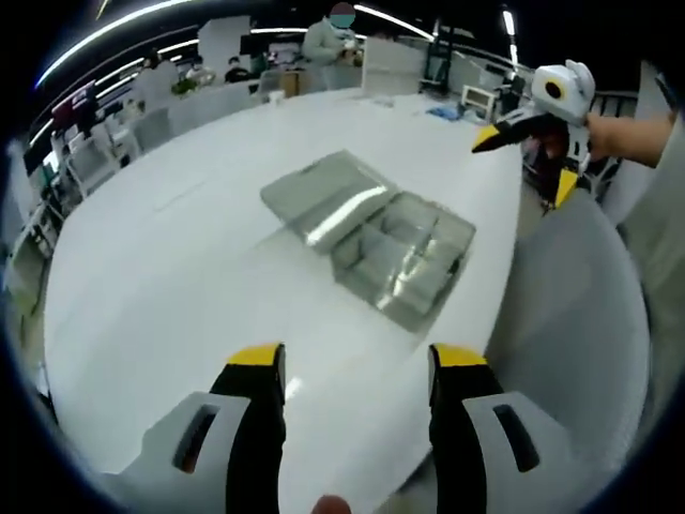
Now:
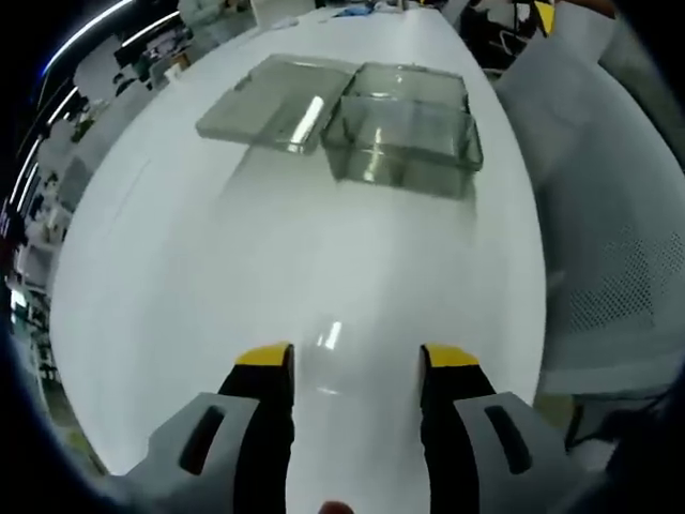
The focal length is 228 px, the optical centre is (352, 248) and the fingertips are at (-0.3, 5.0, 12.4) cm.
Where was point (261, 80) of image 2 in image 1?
[323, 171]
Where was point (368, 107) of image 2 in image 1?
[382, 239]
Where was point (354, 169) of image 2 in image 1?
[349, 283]
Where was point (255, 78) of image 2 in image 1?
[319, 167]
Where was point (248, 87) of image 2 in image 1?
[311, 173]
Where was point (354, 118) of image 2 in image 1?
[368, 242]
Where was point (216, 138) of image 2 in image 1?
[267, 205]
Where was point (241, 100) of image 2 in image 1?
[299, 183]
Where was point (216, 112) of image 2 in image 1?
[277, 187]
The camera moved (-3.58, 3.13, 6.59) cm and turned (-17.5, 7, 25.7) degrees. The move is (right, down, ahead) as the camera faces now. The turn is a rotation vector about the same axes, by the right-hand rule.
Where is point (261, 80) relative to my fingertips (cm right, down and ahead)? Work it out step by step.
Match in image 1: (323, 171)
Lens distortion: too large to triangulate
Estimated depth ≈ 18.5 cm
Right of the camera ≈ -10.0 cm
Down from the camera ≈ -18.4 cm
From the fingertips = (right, down, depth) − fingertips = (-10.0, -18.4, 18.5) − (-0.3, 5.0, 12.4) = (-9.7, -23.4, 6.1) cm
Between the fingers? no
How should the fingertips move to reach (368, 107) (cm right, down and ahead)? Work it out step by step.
Match in image 1: (382, 239)
Lens distortion: too large to triangulate
Estimated depth ≈ 16.4 cm
Right of the camera ≈ 1.4 cm
Down from the camera ≈ -11.8 cm
From the fingertips = (right, down, depth) − fingertips = (1.4, -11.8, 16.4) − (-0.3, 5.0, 12.4) = (1.7, -16.8, 4.0) cm
Between the fingers? no
